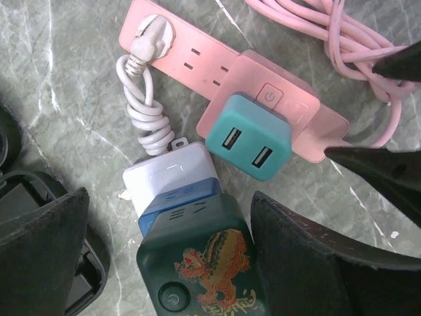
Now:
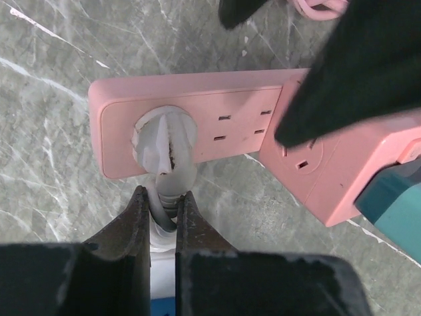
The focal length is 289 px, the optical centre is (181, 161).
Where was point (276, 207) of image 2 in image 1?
hidden
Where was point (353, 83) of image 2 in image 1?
moved
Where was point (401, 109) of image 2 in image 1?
moved
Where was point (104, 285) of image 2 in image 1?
on the gripper
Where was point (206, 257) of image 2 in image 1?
on the gripper
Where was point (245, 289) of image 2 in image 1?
on the gripper
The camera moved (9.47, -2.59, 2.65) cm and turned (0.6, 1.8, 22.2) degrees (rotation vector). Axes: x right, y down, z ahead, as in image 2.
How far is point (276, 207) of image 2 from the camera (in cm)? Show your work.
Same point in image 1: hidden, so can't triangulate
Depth by eye ≈ 25.1 cm
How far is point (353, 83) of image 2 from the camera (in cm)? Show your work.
Same point in image 1: it moved, so can't triangulate
Depth by eye ≈ 8.0 cm
